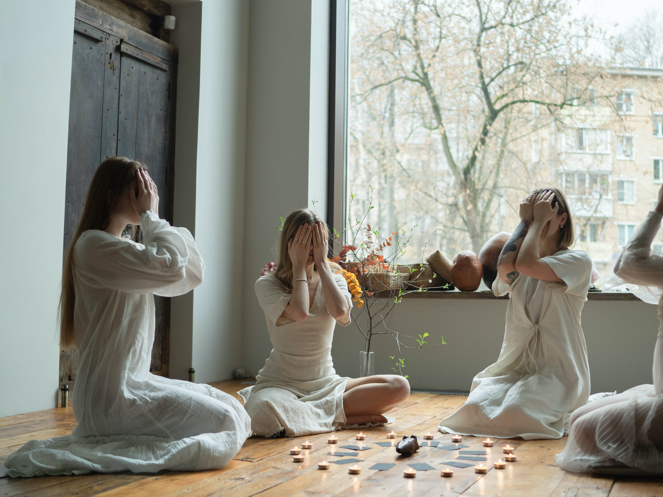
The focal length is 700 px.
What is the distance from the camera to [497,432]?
2.87 meters

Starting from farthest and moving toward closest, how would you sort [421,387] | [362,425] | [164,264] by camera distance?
[421,387], [362,425], [164,264]

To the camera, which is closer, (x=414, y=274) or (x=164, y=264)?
(x=164, y=264)

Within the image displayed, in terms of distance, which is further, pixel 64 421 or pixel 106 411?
pixel 64 421

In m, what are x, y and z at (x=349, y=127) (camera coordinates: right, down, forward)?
(0.13, -0.92, 5.26)

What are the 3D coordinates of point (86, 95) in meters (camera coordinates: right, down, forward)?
(-1.36, -0.85, 3.90)

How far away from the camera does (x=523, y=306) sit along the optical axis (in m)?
3.13

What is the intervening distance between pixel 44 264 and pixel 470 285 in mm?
2460

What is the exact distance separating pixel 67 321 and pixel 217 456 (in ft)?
2.32

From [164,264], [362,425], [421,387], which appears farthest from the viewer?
[421,387]

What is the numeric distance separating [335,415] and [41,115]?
201cm

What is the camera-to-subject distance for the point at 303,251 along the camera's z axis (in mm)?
3095

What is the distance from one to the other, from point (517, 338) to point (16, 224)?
2355 mm

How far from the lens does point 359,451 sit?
2626 mm

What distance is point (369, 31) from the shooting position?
521cm

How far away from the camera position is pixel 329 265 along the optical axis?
10.7ft

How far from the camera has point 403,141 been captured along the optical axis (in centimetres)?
509

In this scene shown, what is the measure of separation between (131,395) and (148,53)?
2698mm

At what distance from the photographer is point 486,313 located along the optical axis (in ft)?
14.2

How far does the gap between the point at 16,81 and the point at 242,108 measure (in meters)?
1.95

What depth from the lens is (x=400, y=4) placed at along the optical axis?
511 centimetres

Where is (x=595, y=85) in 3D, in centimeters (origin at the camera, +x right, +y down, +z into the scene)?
(177, -109, 461)

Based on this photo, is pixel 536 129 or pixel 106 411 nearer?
pixel 106 411
